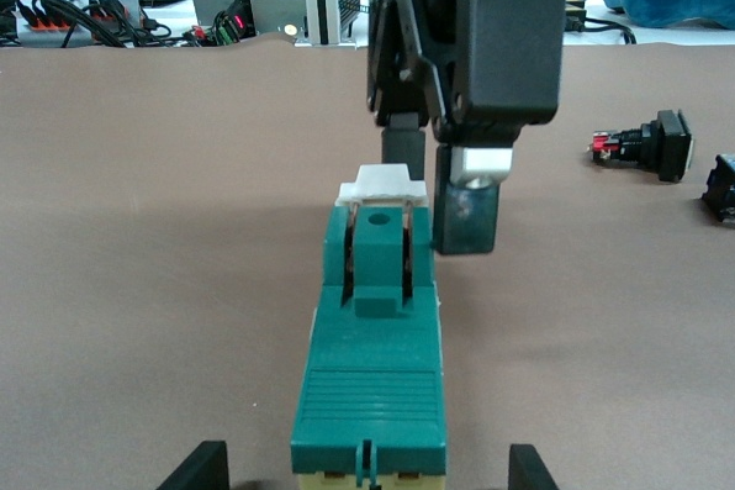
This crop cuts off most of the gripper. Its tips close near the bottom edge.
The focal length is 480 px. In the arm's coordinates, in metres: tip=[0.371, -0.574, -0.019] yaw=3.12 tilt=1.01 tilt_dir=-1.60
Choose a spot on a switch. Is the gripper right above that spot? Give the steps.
Switch: at (369, 372)
Spot straight below the gripper: (368, 471)
Gap right in the picture: about 0.002 m
Gap up in the picture: about 0.010 m
Picture right, in the arm's axes = (cos(yaw), sin(yaw)) = (cos(3.12), sin(3.12)) = (-1.000, 0.022)
Picture up, in the arm's axes = (-sin(yaw), cos(yaw)) = (-0.022, -1.000)
Move = gap right * picture right + gap up * picture up = 0.002 * (-1.000, 0.022) + 0.010 * (-0.022, -1.000) = (-0.002, -0.010) m
Goal = tip + move = (0.371, -0.574) + (-0.002, -0.010) = (0.369, -0.584) m
Length of the move = sqrt((-0.002)^2 + (-0.010)^2) = 0.010 m
Lined up (within 0.02 m)? 0.010 < 0.02, so yes
